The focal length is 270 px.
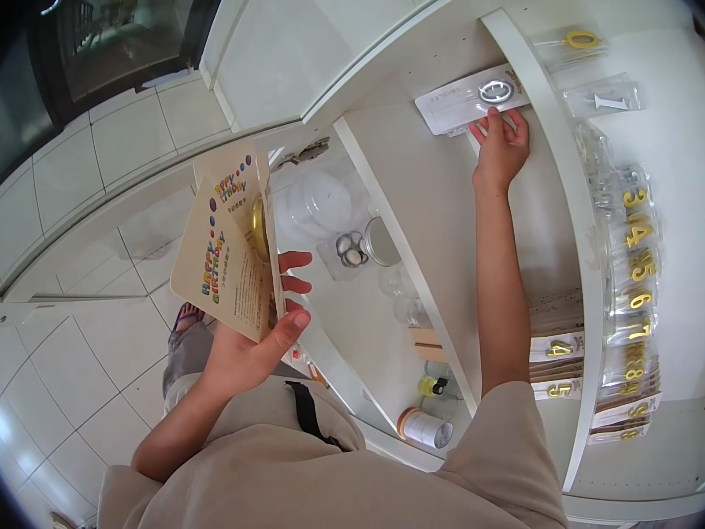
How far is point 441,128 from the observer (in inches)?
12.89

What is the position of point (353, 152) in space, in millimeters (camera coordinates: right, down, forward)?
(1, -117, 267)

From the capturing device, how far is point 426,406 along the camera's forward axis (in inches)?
28.89

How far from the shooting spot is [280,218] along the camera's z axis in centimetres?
54.0

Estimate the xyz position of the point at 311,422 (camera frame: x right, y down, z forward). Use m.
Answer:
(-0.051, 0.189, 0.284)

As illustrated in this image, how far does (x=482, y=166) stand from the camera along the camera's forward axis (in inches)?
10.66

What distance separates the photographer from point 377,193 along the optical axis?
0.272 metres

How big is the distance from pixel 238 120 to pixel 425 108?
1.181m

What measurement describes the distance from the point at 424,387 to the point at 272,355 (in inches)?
26.80

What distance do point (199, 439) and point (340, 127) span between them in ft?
1.122

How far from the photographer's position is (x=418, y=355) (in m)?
0.736

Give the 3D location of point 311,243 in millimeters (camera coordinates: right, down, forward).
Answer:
(-88, -45, 577)

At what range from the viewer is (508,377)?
266mm

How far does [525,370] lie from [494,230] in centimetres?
17.7

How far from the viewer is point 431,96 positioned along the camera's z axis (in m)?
0.300

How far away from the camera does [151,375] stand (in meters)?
0.850
